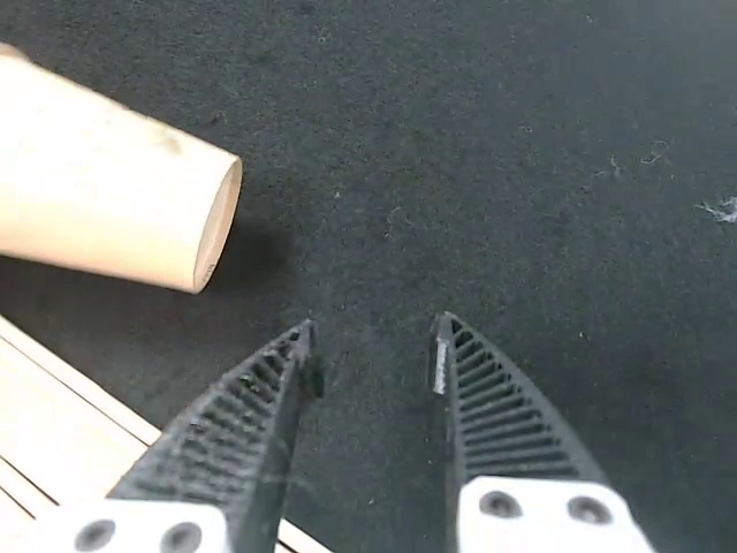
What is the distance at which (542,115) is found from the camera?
265 millimetres

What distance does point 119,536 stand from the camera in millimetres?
76

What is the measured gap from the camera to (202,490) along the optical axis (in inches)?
3.44

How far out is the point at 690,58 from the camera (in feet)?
0.96

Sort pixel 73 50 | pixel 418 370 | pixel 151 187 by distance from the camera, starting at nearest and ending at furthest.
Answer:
pixel 151 187 < pixel 418 370 < pixel 73 50

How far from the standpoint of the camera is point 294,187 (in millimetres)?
236

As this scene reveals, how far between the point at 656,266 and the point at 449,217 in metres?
0.09

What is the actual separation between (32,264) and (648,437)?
9.82 inches

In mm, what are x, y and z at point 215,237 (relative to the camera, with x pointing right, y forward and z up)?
(-52, 185, 11)

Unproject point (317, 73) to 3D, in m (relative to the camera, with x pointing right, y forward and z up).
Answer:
(-0.023, 0.267, 0.100)

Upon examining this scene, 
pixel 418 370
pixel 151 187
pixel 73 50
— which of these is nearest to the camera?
pixel 151 187

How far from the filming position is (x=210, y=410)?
105mm

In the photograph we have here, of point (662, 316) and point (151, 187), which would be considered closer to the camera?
point (151, 187)

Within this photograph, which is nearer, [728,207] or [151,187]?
[151,187]

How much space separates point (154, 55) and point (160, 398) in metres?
0.17

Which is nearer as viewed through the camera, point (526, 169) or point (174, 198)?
point (174, 198)

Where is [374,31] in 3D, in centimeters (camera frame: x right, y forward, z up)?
(0.7, 28.2, 12.8)

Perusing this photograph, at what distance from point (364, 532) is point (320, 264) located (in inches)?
4.02

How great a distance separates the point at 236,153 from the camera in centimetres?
24.1

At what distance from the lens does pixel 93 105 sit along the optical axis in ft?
0.55

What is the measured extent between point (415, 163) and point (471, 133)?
35mm

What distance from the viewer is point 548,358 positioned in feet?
0.69

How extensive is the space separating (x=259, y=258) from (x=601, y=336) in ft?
0.48
